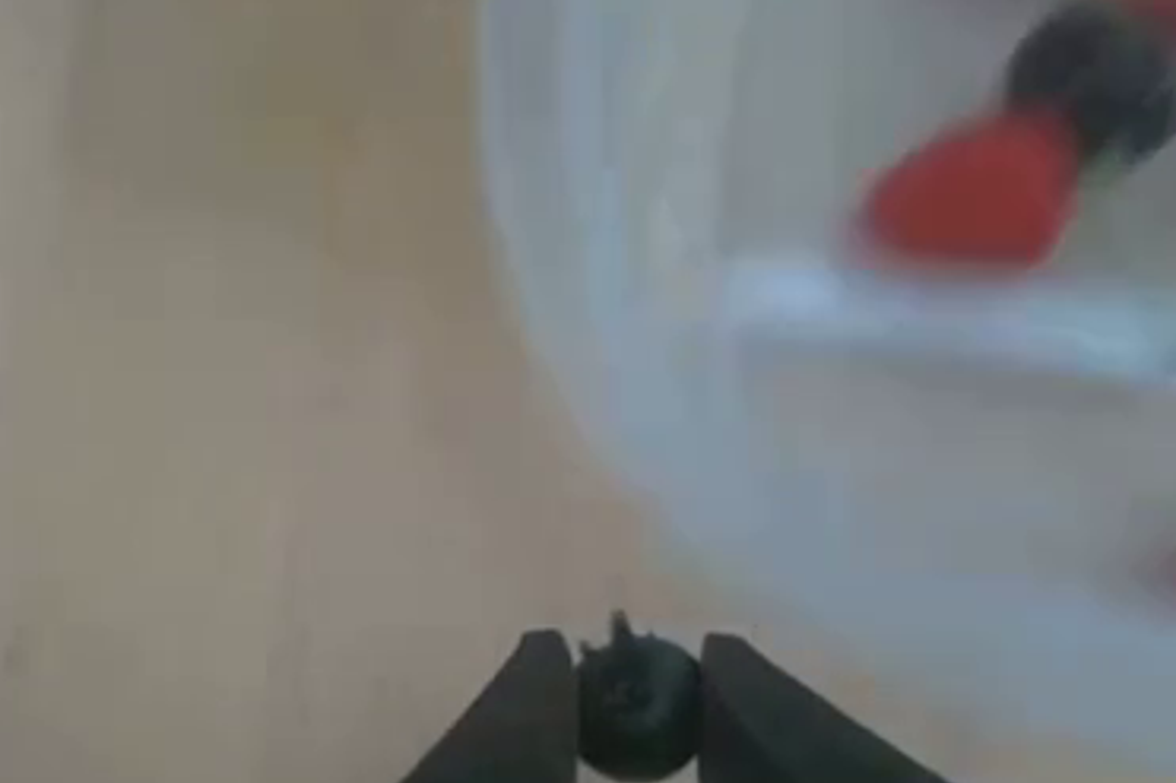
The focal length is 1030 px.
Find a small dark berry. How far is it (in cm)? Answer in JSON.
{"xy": [638, 711], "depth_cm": 10.9}
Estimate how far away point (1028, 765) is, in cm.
15.3
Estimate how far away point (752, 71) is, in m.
0.17
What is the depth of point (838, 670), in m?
0.15
